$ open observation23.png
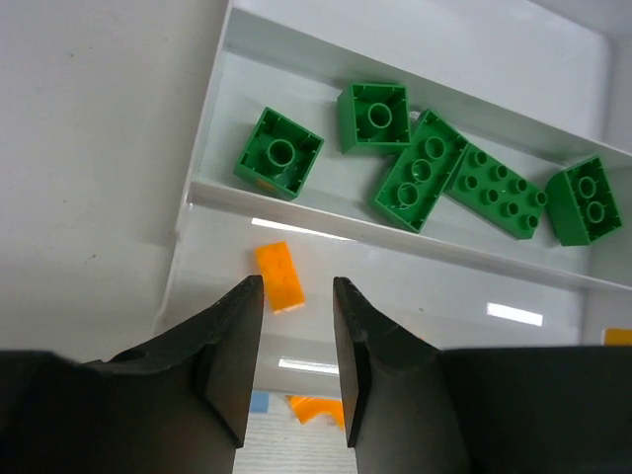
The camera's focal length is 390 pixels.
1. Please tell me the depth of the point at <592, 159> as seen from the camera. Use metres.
0.231 m.
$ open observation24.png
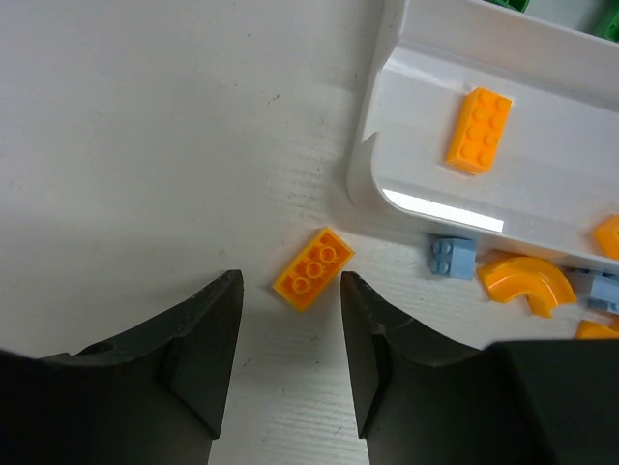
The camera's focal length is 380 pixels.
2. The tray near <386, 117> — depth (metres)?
0.161 m.
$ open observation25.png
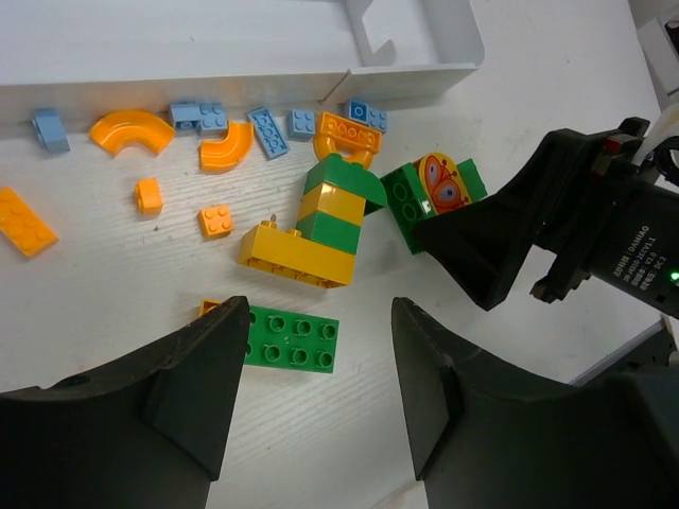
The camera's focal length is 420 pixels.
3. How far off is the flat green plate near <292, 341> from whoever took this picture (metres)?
0.232 m.
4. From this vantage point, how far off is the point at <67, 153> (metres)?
0.217 m.
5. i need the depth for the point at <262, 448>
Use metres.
0.244 m.
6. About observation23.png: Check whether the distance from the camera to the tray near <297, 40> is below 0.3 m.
Yes.
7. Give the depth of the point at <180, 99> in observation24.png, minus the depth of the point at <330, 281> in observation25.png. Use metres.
-0.109 m.
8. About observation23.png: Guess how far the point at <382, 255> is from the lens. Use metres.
0.216 m.
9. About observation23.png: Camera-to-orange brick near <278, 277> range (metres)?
0.191 m.
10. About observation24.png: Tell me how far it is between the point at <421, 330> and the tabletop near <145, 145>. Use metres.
0.125 m.
